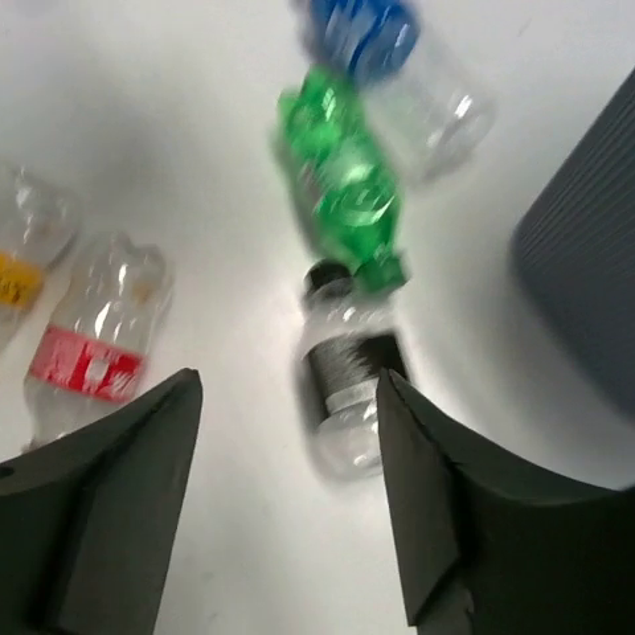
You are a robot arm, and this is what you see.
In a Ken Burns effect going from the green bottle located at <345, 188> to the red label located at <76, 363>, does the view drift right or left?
Left.
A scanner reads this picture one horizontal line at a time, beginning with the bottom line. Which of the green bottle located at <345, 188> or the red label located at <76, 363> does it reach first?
The red label.
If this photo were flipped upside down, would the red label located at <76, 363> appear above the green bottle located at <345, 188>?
Yes.
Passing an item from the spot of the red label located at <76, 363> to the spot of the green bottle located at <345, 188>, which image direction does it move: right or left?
Right.
